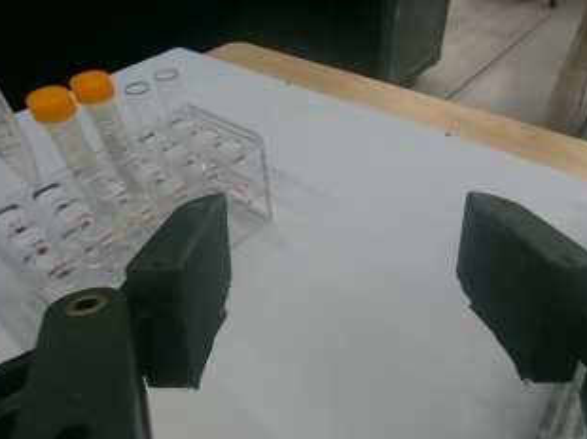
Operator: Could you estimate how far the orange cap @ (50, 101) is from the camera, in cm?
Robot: 20.8
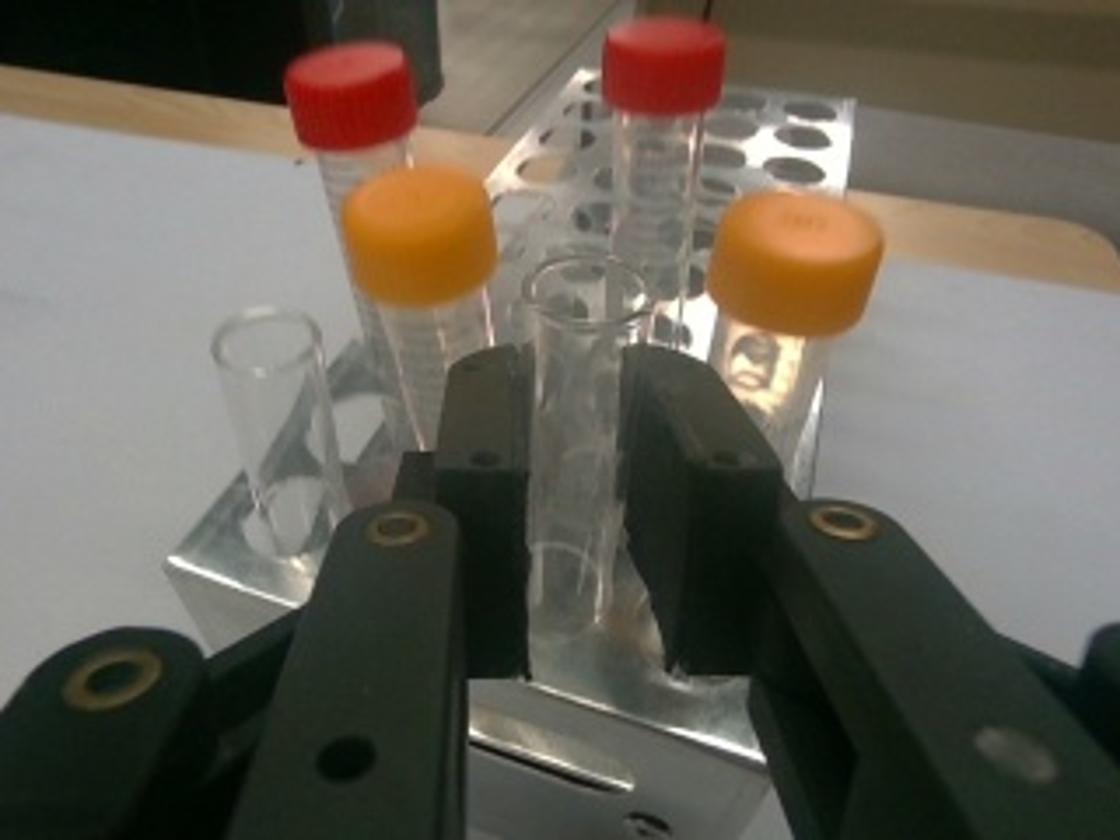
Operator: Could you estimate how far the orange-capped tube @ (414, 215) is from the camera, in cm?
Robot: 10.0
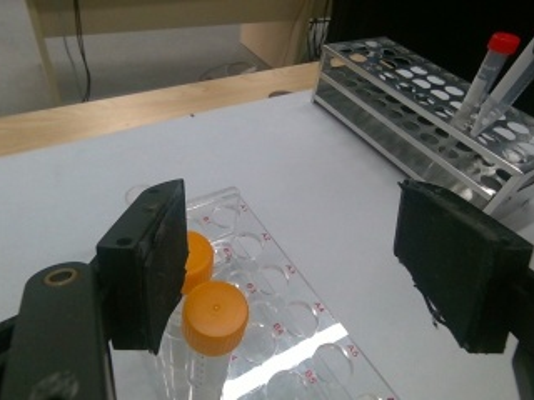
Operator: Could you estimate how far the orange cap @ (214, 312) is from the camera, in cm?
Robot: 10.9
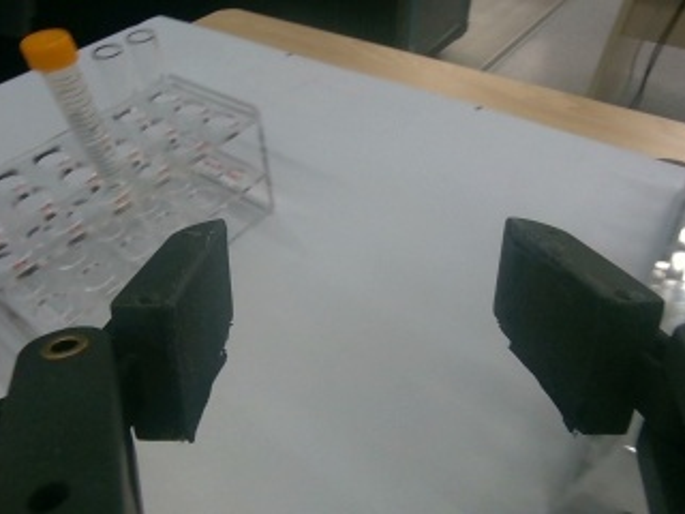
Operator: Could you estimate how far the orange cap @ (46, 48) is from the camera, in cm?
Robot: 20.4
